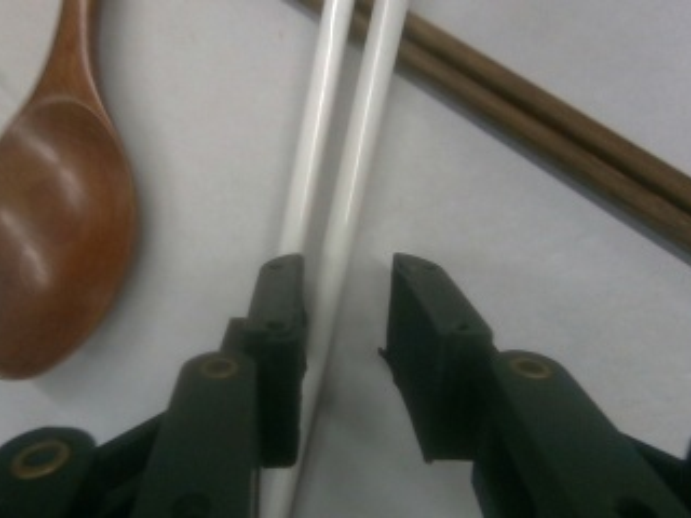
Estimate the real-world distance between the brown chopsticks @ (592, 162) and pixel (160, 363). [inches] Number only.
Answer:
4.6
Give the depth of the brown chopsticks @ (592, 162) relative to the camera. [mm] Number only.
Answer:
116
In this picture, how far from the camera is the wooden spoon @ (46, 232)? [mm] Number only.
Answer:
99
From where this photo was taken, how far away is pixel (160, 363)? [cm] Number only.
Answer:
11.7
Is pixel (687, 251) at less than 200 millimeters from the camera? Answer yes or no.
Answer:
yes
